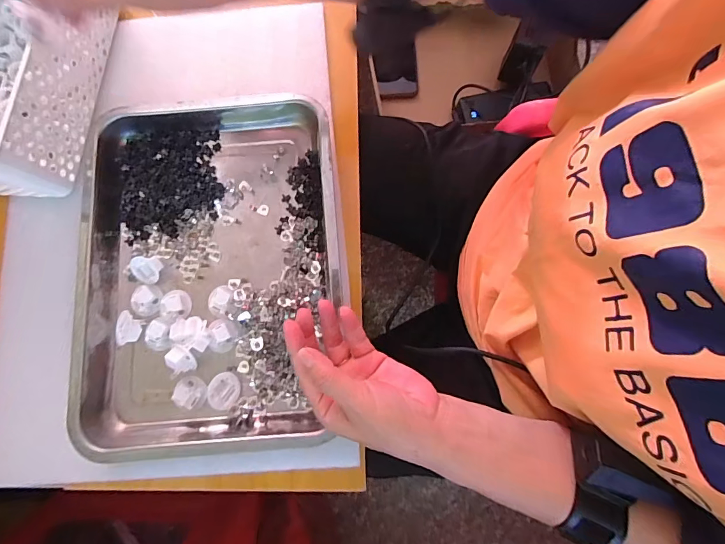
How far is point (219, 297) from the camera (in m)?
0.412
